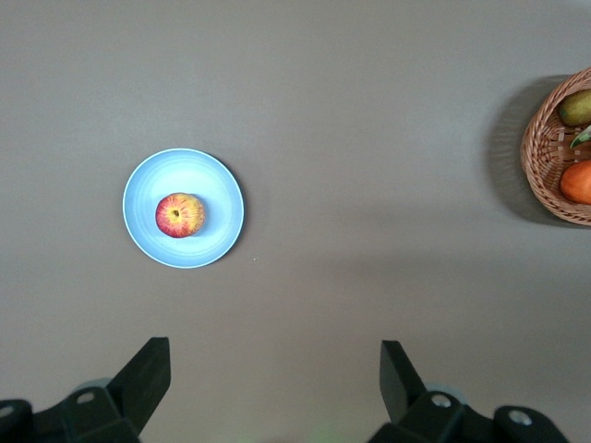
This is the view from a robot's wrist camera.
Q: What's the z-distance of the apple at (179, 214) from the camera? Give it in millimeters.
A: 550
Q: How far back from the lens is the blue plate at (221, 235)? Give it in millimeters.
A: 608
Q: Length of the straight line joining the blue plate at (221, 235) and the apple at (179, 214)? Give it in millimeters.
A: 85
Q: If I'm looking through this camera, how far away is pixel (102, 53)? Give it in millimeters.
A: 569
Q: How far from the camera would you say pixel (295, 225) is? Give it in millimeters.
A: 621
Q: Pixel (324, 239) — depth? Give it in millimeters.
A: 626
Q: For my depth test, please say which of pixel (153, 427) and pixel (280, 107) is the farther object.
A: pixel (153, 427)
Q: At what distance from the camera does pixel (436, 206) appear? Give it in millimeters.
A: 622
